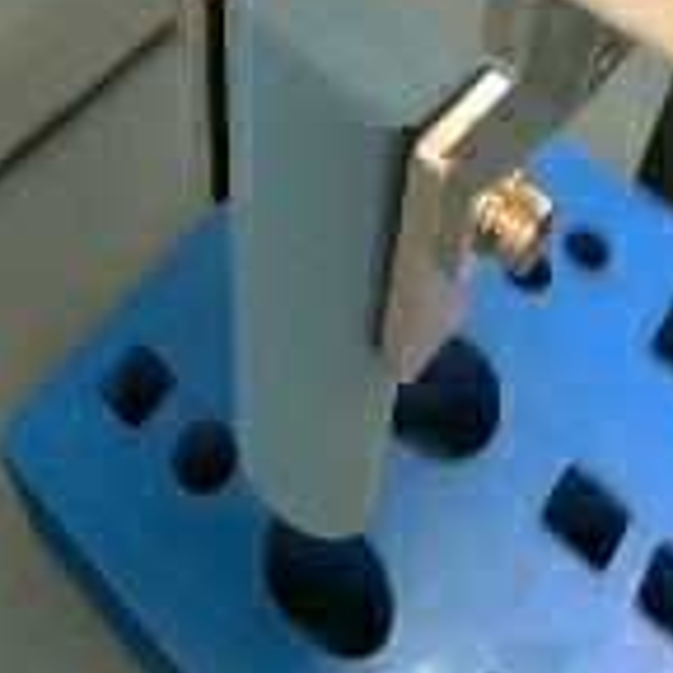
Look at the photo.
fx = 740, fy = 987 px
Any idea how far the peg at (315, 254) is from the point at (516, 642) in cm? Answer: 13.3 cm
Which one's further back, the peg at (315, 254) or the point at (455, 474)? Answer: The point at (455, 474)
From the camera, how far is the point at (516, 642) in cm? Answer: 22.0 cm
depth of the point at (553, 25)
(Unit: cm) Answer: 10.3 cm
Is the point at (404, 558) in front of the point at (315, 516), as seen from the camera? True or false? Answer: False
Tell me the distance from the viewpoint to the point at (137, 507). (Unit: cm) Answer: 23.2 cm
